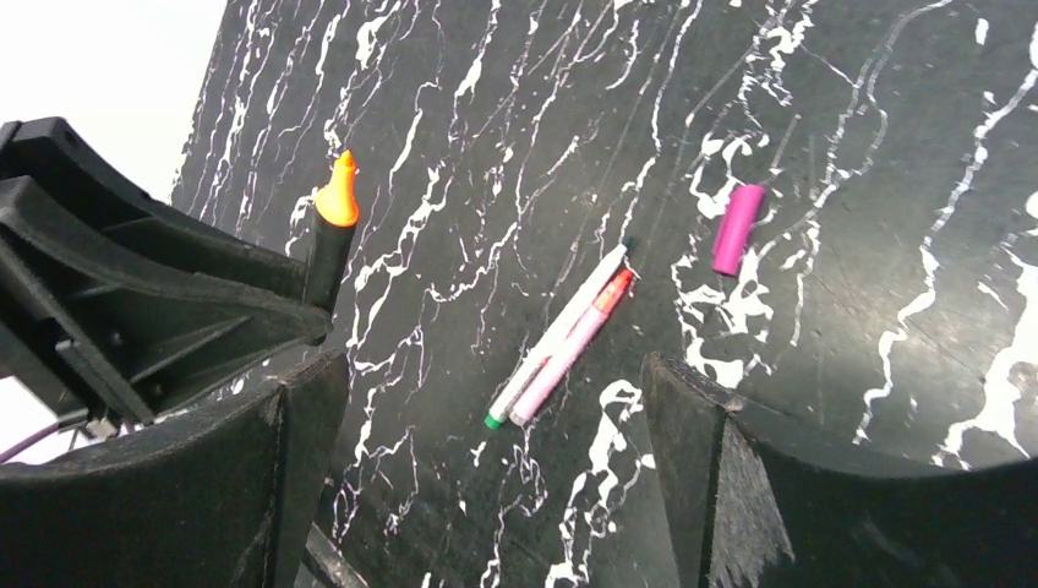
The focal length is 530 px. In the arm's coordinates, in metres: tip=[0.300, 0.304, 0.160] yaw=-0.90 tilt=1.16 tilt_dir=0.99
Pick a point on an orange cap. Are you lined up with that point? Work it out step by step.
Orange cap: pixel (337, 202)
Going straight down, the gripper lands at: (663, 377)
Offset right in the image ≈ -0.085 m
Offset up in the image ≈ 0.068 m
Image right, in the arm's axes = (cos(yaw), sin(yaw)) = (cos(-0.90), sin(-0.90)) = (0.622, -0.783)
Image up, in the arm's axes = (-sin(yaw), cos(yaw)) = (0.783, 0.622)
Move = offset right × image right + offset up × image up = -0.085 × (0.622, -0.783) + 0.068 × (0.783, 0.622) = (0.000, 0.109) m
Target = tip + move = (0.300, 0.304) + (0.000, 0.109) = (0.300, 0.413) m
Length of the move = √(0.000² + 0.109²) = 0.109 m
Lined up (within 0.02 m)? 0.109 ≥ 0.02, so no
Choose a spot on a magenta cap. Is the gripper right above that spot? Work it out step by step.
Magenta cap: pixel (744, 202)
Going straight down, the gripper lands at: (663, 377)
Offset right in the image ≈ 0.047 m
Offset up in the image ≈ 0.077 m
Image right, in the arm's axes = (cos(yaw), sin(yaw)) = (cos(-0.90), sin(-0.90)) = (0.622, -0.783)
Image up, in the arm's axes = (-sin(yaw), cos(yaw)) = (0.783, 0.622)
Move = offset right × image right + offset up × image up = 0.047 × (0.622, -0.783) + 0.077 × (0.783, 0.622) = (0.090, 0.011) m
Target = tip + move = (0.300, 0.304) + (0.090, 0.011) = (0.390, 0.315) m
Length of the move = √(0.090² + 0.011²) = 0.091 m
Lined up (within 0.02 m)? 0.091 ≥ 0.02, so no
